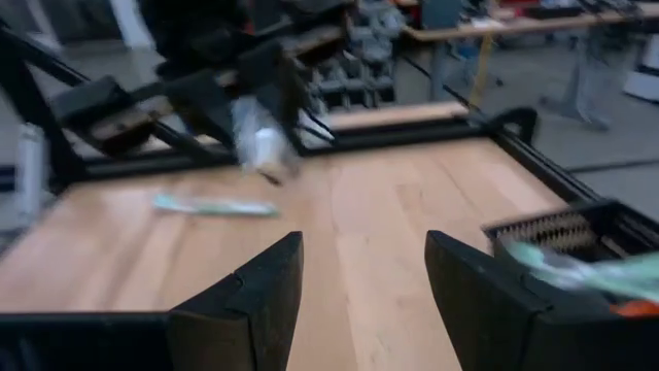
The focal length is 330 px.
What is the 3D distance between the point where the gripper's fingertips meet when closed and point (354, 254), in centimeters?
27.2

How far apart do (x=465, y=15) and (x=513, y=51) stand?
2939 mm

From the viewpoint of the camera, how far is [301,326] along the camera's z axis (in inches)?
11.93

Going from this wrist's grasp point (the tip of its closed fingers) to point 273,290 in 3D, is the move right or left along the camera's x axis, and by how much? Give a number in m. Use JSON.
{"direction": "left", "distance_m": 0.023}

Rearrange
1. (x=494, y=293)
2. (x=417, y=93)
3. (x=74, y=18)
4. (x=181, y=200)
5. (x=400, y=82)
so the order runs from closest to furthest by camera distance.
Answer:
(x=494, y=293) < (x=181, y=200) < (x=417, y=93) < (x=400, y=82) < (x=74, y=18)

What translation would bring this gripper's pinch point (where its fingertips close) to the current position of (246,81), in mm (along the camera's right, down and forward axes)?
(-59, -79, 80)

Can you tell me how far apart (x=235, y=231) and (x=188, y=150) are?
0.21m

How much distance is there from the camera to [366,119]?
2.241ft

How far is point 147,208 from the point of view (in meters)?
0.48

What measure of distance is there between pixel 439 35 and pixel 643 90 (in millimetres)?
2185

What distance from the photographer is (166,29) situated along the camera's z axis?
0.609ft

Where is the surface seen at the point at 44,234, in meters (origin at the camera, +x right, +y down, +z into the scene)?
(-0.386, 0.063, 0.444)

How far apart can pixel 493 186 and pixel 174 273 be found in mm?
427

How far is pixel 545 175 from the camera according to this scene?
46.0 centimetres

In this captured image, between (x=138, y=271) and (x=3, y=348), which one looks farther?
(x=138, y=271)

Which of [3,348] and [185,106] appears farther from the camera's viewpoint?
[185,106]

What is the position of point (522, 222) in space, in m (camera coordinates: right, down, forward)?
(0.186, 0.034, 0.321)

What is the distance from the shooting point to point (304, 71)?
0.766 ft

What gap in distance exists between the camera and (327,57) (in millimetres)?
245

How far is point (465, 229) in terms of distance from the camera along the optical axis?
0.40 meters

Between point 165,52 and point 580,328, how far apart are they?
8.49 inches

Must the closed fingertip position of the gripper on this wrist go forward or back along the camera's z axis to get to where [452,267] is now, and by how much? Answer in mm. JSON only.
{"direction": "back", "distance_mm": 23}

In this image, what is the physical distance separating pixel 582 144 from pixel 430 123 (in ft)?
7.45

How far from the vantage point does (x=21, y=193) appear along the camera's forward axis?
0.47m

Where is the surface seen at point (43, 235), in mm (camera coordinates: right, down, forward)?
(-388, 65, 444)

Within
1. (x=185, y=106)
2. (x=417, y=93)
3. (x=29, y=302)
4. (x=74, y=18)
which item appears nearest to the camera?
(x=185, y=106)

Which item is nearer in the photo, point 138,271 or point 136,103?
point 136,103
